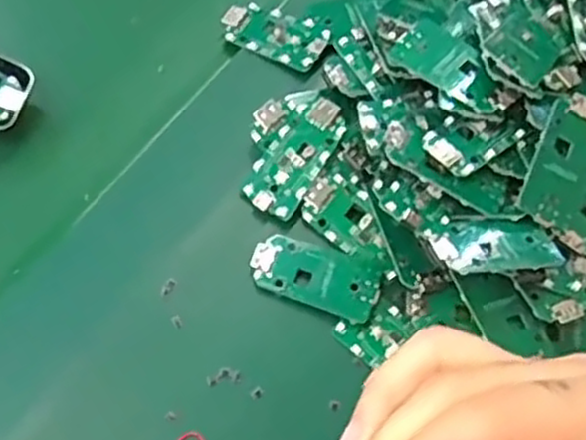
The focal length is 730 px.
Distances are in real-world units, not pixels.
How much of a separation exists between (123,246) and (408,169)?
149mm

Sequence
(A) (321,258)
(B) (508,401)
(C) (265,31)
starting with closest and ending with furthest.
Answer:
(B) (508,401)
(A) (321,258)
(C) (265,31)

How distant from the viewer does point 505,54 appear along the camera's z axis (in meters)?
0.357

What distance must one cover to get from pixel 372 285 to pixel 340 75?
0.115 meters

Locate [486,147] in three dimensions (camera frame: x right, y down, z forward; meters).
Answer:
(0.093, -0.034, 0.363)

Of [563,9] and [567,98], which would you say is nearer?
[567,98]

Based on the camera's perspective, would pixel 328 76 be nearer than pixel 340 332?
No

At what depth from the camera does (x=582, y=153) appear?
365 millimetres

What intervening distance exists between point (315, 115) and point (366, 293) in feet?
0.315

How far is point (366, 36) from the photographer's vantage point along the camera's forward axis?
0.410 m

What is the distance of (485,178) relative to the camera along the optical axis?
14.11 inches

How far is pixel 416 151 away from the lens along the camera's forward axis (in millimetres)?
354

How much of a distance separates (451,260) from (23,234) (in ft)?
0.725

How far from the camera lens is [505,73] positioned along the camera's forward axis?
1.153 ft

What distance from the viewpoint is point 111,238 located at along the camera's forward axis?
0.378 meters

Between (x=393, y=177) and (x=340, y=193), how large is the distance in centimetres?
3.5

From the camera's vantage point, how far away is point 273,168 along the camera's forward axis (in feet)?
1.255

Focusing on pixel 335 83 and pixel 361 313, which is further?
pixel 335 83

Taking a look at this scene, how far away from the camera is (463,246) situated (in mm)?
336

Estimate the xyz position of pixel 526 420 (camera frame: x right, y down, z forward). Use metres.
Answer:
(0.065, 0.056, 0.202)

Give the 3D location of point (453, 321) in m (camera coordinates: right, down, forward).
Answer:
(0.077, 0.049, 0.354)

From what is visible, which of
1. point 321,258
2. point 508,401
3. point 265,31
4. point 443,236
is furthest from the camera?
point 265,31

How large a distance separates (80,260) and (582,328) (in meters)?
0.254
